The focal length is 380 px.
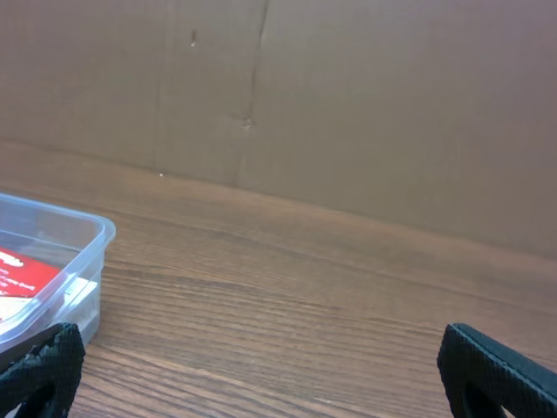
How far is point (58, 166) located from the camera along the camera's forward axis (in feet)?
1.933

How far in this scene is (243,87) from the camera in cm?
58.3

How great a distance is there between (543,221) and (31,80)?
0.870 meters

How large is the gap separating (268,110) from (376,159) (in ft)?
0.616

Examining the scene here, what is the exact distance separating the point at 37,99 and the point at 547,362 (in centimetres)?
79.7

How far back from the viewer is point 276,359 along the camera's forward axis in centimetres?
32.9

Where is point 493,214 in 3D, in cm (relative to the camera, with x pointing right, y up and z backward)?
(34.6, -0.8, -62.6)

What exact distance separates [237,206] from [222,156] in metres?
0.101

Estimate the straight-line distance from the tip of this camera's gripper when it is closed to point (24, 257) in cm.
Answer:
25.6

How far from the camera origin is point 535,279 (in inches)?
21.83

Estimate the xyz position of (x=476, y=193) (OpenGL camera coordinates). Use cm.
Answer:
(31.3, 2.5, -61.5)

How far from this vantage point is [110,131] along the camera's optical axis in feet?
2.058

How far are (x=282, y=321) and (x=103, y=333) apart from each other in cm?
16.5

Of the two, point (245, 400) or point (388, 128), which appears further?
point (388, 128)

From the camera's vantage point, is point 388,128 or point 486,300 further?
point 388,128

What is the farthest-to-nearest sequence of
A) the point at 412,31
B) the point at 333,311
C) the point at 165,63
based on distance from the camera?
1. the point at 165,63
2. the point at 412,31
3. the point at 333,311

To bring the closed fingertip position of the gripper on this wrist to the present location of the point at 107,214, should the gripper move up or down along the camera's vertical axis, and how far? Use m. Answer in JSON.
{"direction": "up", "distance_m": 0.027}

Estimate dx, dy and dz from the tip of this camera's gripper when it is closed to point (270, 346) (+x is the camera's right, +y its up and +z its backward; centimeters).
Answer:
(-0.1, -9.0, -24.6)

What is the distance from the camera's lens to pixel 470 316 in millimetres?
443

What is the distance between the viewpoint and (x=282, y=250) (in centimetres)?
49.4

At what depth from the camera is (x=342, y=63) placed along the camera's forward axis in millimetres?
557

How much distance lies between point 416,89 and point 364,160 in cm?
12.6

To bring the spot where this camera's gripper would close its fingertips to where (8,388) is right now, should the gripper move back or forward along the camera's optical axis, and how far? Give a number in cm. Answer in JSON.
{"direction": "back", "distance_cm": 2.8}

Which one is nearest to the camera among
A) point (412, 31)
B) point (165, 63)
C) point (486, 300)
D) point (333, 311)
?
point (333, 311)

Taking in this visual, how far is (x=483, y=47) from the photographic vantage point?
0.535 metres

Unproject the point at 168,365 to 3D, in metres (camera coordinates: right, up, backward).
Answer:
(-0.089, -0.127, -0.301)
